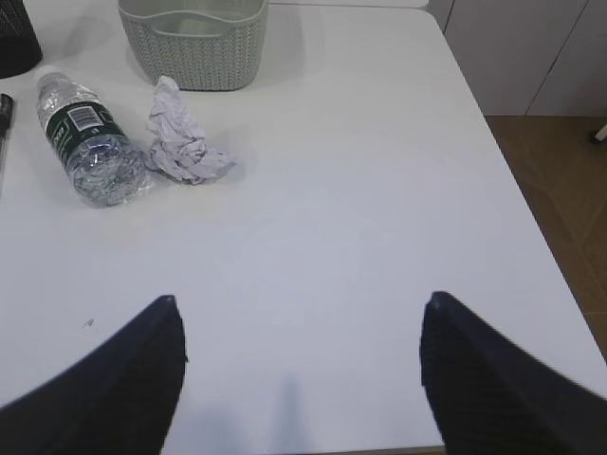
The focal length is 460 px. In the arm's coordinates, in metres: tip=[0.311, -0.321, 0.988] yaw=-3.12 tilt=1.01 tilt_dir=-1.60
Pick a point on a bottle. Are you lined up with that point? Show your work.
Bottle: pixel (86, 141)
Where the gripper would land if lowered straight down: (269, 437)
Gap right in the image ≈ -0.156 m
Gap up in the image ≈ 0.219 m
Image right, in the arm's axes = (cos(yaw), sin(yaw)) = (cos(-3.12), sin(-3.12)) = (-1.000, -0.022)
Image up, in the arm's axes = (-sin(yaw), cos(yaw)) = (0.022, -1.000)
Move = gap right × image right + gap up × image up = -0.156 × (-1.000, -0.022) + 0.219 × (0.022, -1.000) = (0.161, -0.216) m
Target = tip + move = (0.311, -0.321) + (0.161, -0.216) = (0.472, -0.537) m
Distance to move = √(0.161² + (-0.216)²) = 0.269 m
Lined up (within 0.02 m)? 0.269 ≥ 0.02, so no
